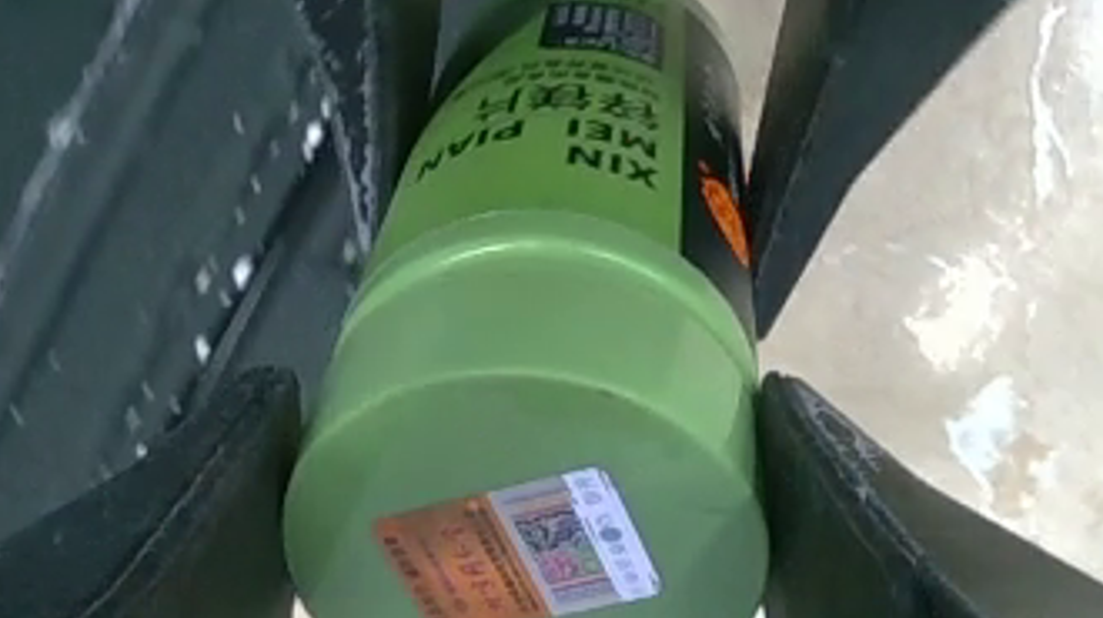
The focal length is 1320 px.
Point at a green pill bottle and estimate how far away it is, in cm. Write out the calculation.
Position in the image: (529, 539)
Edges: (335, 354), (748, 330)
Span in the image = √((748 - 335)² + (354 - 330)²) = 414 px
Real span ≈ 4.4 cm
Distance = focal length · real span / span in the image = 1320 · 4.4 / 414 = 14.0 cm
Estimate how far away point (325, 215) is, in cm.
34.6
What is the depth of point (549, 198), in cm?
14.4
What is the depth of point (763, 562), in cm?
13.0
